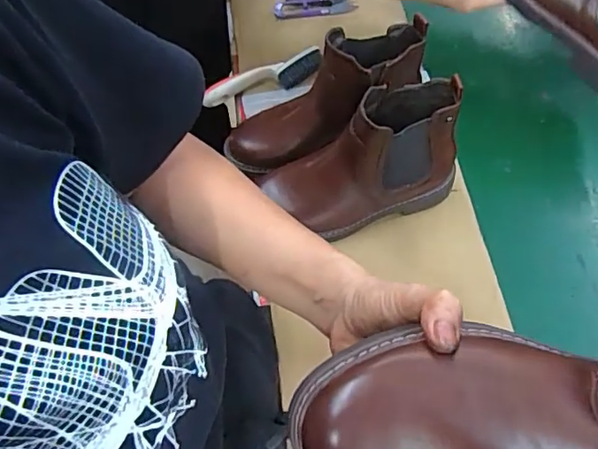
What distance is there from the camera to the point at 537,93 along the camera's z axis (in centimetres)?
72.2

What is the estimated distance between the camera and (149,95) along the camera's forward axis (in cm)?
33.9

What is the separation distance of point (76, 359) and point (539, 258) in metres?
0.552

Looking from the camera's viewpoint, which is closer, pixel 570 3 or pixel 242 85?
pixel 570 3

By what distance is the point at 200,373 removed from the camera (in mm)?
329

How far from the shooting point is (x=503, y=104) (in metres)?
0.718

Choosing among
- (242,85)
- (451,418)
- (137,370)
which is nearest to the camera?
(137,370)

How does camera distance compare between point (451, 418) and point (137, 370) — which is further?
point (451, 418)

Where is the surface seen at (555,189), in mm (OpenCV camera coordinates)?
(326, -45, 656)

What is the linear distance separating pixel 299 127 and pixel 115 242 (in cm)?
36.5

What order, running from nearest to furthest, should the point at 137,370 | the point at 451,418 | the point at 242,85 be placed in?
the point at 137,370 < the point at 451,418 < the point at 242,85

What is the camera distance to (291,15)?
755 mm

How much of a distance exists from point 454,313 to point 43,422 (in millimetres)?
203

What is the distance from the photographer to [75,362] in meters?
0.230

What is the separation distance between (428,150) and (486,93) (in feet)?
0.854

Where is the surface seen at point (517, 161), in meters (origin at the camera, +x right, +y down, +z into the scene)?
(0.287, -0.083, 0.678)

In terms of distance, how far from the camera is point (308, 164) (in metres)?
0.581

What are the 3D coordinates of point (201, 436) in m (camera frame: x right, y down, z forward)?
(-0.059, 0.129, 0.337)

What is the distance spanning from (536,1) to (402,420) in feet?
1.698

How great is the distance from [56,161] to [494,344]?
0.801 feet

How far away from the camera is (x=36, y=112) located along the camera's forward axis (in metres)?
0.234

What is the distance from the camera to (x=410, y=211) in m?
0.602
